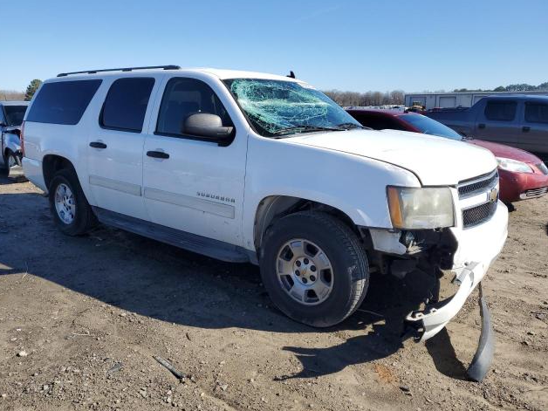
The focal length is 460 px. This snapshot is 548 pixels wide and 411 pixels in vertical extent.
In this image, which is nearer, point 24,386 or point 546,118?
point 24,386

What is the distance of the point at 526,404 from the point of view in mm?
2678

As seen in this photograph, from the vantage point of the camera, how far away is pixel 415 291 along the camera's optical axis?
13.9 ft

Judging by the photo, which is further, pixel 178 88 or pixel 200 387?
pixel 178 88

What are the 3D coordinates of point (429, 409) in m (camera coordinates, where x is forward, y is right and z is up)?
(2.64, 0.90, -1.18)

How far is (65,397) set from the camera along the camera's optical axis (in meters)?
2.69

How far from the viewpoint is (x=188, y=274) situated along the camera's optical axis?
459 cm

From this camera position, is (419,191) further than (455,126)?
No

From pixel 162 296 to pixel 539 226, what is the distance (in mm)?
5258

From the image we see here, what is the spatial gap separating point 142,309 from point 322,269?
1.57 m

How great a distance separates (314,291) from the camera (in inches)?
139

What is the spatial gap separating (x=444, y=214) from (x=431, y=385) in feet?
3.61

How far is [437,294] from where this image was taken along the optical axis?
3.34 metres

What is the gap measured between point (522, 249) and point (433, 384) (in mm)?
3288

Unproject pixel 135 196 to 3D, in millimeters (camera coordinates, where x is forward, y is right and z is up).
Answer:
(4700, -1424, 90)

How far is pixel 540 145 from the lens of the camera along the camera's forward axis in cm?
1048

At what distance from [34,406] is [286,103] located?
10.3ft

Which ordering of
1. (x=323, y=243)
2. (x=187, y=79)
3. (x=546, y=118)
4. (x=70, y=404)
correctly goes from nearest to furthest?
1. (x=70, y=404)
2. (x=323, y=243)
3. (x=187, y=79)
4. (x=546, y=118)

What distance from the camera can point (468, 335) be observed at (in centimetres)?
345

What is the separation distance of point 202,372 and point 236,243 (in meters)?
1.26

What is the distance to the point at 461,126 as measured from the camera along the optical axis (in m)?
10.9

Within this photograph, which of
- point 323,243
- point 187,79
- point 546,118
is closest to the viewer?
point 323,243

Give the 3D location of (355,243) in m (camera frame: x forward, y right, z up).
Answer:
(3.28, 0.58, -0.28)
